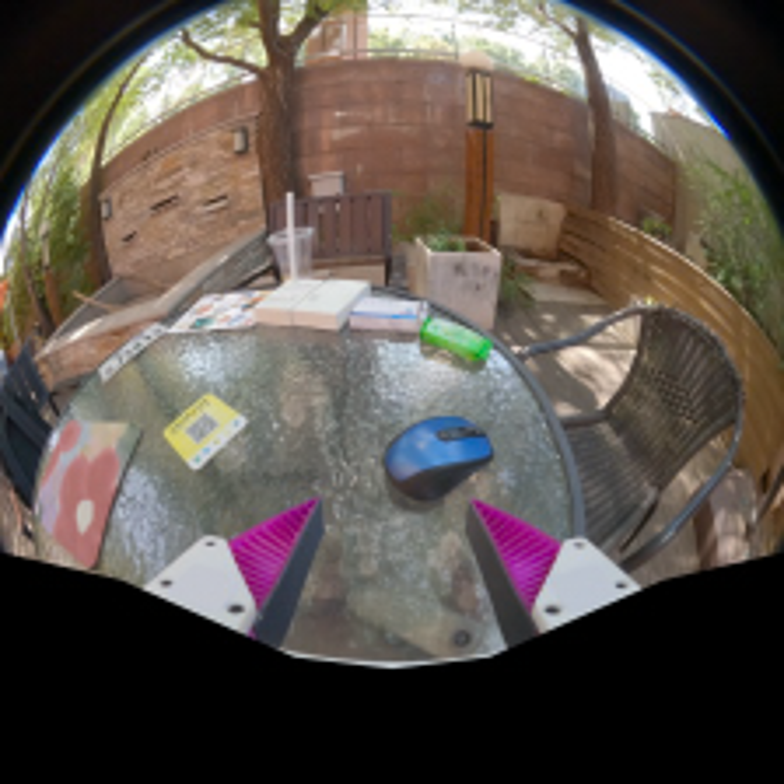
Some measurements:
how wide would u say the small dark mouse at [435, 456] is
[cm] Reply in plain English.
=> The real width of the small dark mouse at [435, 456] is roughly 5.5 centimetres.
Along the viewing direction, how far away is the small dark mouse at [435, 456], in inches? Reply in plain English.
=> Looking through the camera, the small dark mouse at [435, 456] is about 8.7 inches away.
